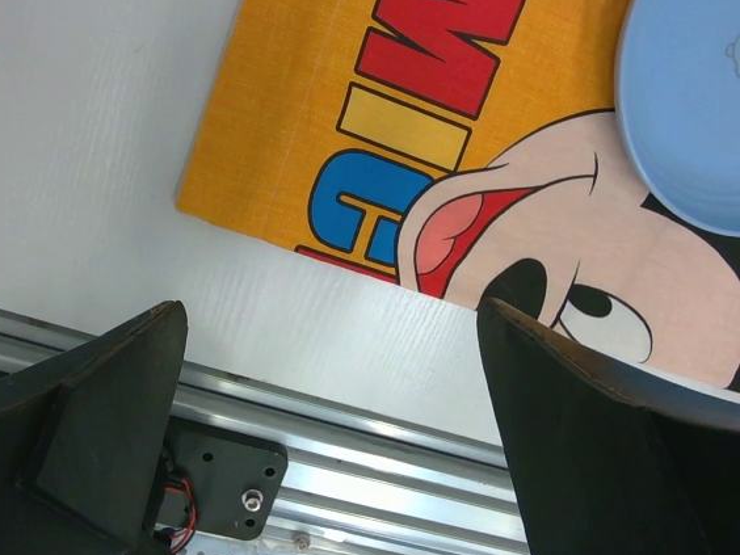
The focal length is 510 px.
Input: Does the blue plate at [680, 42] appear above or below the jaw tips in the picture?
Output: above
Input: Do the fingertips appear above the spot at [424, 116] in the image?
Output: no
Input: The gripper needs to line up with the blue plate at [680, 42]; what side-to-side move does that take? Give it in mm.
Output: right 192 millimetres
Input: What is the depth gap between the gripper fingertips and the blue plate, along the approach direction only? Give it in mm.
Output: 187 millimetres
